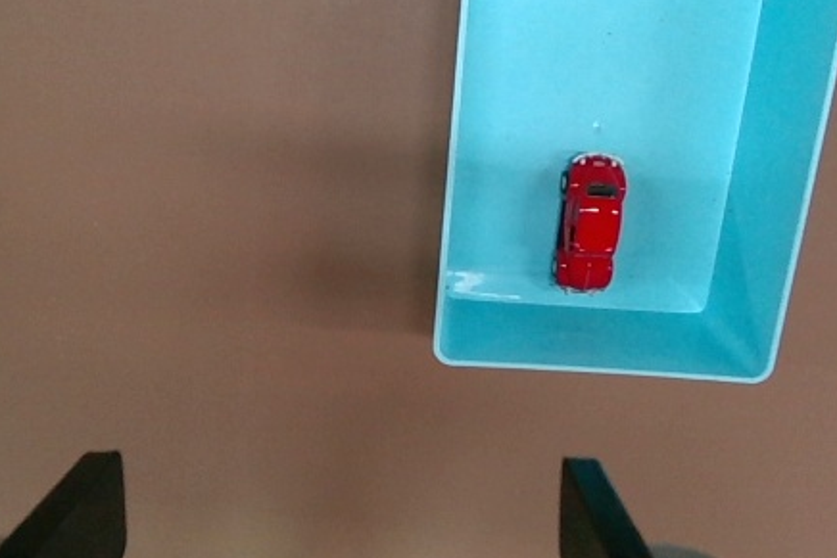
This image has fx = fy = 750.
The up/down move of the end effector in its own frame that lines it up with the blue box at column 807, row 127 is 7.4 cm up.
The side offset from the fingertips to the blue box at column 807, row 127 works out to 28.5 cm right.
Looking down the gripper's axis, the fingertips are behind the blue box at column 807, row 127 by 33.3 cm.
